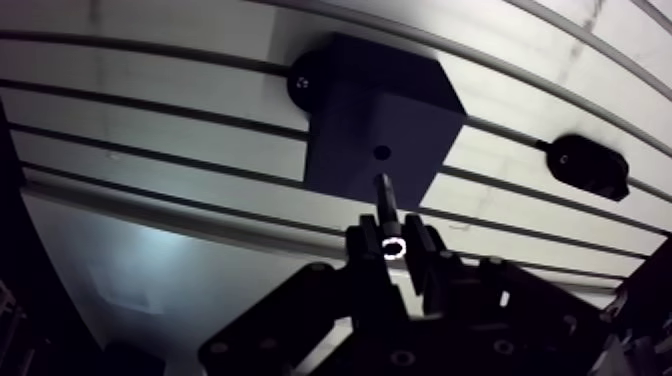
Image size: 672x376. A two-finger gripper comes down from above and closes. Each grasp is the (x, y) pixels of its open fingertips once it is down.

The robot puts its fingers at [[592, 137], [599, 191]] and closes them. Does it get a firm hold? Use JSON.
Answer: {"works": false, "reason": "slips"}

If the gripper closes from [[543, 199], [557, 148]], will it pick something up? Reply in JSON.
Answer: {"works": false, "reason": "slips"}

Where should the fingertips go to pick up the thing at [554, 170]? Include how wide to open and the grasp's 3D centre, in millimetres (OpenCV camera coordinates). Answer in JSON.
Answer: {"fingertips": [[580, 196], [613, 133]], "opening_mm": 74, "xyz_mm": [247, -23, 280]}

